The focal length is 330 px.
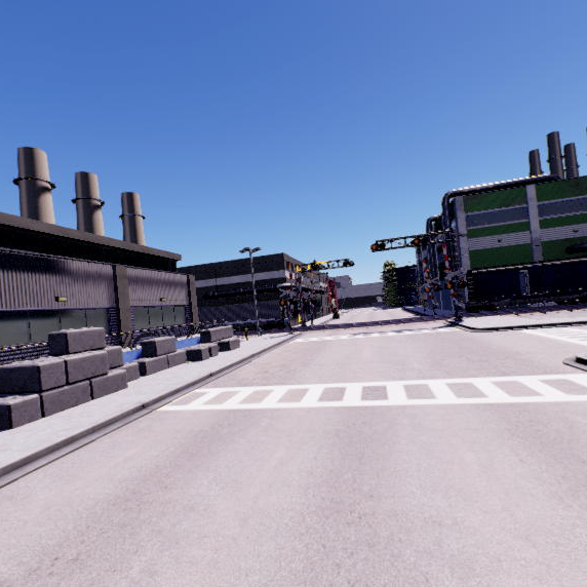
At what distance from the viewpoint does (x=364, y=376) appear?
13.6 m

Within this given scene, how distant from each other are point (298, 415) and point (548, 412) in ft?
20.6

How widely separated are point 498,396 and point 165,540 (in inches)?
360

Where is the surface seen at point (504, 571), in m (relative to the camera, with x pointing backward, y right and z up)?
(-3.55, 2.33, -3.08)

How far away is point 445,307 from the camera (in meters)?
54.8

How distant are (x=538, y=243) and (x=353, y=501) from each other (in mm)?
46397

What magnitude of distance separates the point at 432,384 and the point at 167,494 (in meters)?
9.05

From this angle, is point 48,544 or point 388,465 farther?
point 388,465

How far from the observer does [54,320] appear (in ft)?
51.5

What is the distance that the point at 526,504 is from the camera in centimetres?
462

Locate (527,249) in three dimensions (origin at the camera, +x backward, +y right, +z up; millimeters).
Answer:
(-40741, 28785, 5243)

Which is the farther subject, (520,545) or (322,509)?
(322,509)

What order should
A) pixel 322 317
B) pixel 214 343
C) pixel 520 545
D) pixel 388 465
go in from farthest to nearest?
pixel 322 317 > pixel 214 343 > pixel 388 465 > pixel 520 545

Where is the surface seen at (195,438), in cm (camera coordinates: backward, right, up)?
(-836, -254, -378)

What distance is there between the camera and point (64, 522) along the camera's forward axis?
521cm

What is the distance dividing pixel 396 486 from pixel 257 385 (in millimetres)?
9083

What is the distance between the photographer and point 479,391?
33.0 ft

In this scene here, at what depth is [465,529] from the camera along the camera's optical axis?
13.9 feet

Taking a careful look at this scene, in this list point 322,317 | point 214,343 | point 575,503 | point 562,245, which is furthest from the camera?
point 322,317

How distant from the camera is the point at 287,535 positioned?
4435mm

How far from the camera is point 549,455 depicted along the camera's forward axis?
592cm

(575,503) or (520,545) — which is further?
(575,503)

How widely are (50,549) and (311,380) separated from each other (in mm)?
10134
